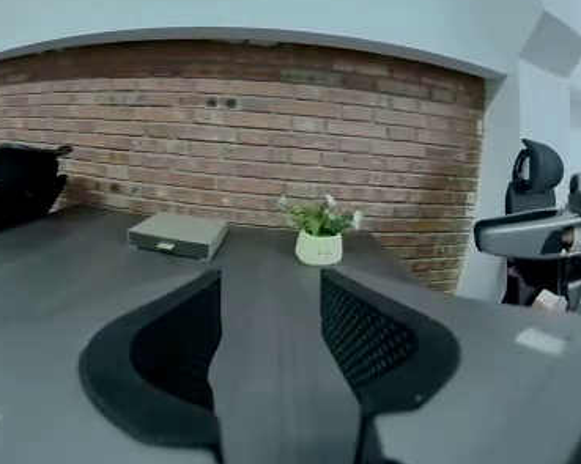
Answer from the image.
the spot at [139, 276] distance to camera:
47.8 centimeters
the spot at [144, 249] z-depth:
58.5 centimeters
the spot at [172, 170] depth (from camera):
77.7 centimeters
